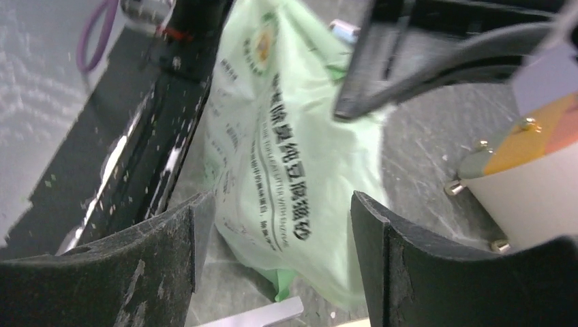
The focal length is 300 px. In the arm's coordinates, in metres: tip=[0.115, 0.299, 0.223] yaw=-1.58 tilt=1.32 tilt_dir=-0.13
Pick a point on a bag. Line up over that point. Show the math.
Bag: at (290, 159)
Spot straight below the gripper: (248, 223)
Error right in the picture ≈ 0.015 m
Error up in the picture ≈ 0.035 m
Picture right, in the arm's axes = (cos(yaw), sin(yaw)) = (cos(-1.58), sin(-1.58)) = (-0.009, -1.000)
Picture up, in the arm's axes = (-sin(yaw), cos(yaw)) = (1.000, -0.009)
Move = error right · picture right + error up · picture up = 0.015 · (-0.009, -1.000) + 0.035 · (1.000, -0.009) = (0.035, -0.015) m
Goal = tip + move = (0.115, 0.299) + (0.035, -0.015) = (0.150, 0.284) m
Distance to move = √(0.035² + (-0.015)²) = 0.038 m
Lined up to begin with (within 0.02 m)? 0.038 ≥ 0.02, so no
